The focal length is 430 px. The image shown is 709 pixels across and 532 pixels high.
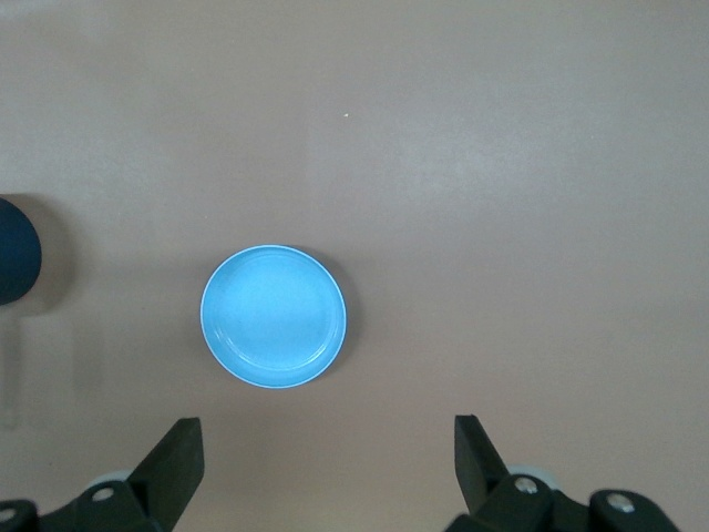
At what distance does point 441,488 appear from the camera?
62.1 cm

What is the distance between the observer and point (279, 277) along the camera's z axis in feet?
1.91

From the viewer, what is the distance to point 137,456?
2.101ft

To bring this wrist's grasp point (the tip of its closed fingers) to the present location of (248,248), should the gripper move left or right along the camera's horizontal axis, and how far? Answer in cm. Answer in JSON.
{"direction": "left", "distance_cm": 13.1}

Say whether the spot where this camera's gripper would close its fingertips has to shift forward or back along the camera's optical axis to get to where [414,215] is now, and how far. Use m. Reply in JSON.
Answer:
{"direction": "forward", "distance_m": 0.404}

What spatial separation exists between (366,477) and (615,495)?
1.926ft

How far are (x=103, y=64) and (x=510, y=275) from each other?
60.8cm

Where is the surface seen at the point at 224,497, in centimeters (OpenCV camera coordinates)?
(-20.1, 34.6, 64.2)

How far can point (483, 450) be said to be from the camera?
0.400 ft

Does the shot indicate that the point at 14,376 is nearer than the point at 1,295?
No

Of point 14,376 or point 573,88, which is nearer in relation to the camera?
point 573,88

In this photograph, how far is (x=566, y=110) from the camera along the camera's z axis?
0.54 metres

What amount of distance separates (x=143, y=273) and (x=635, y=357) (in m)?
0.69

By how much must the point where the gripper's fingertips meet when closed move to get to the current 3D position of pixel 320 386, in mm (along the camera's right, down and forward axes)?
(-41, 108, 444)

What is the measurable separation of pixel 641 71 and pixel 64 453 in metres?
0.96

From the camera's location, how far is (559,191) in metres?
0.55

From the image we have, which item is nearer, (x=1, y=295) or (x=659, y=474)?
(x=1, y=295)

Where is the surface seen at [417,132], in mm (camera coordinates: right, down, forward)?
(77, -175, 553)

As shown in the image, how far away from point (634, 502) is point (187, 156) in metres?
0.59

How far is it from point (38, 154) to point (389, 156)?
48.1 cm

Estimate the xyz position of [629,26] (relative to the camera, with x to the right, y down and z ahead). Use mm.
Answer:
(335, -297, 522)

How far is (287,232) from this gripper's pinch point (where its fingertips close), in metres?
0.44

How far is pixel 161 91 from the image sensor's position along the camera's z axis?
563mm

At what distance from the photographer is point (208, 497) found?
643 millimetres

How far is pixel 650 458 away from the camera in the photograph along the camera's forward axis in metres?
0.60
